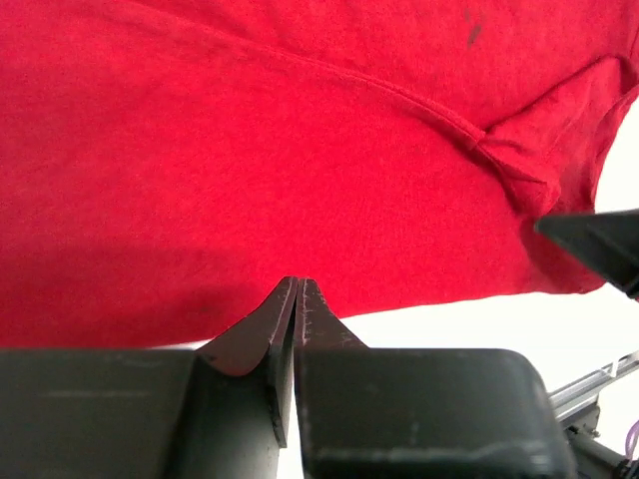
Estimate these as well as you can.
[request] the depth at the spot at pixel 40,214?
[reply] 0.148 meters
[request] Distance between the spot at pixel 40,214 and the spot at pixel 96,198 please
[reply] 0.020 meters
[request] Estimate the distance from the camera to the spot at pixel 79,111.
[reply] 0.148 meters
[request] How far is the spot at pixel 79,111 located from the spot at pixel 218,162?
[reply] 0.058 meters
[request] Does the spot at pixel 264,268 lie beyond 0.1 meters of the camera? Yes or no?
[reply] yes
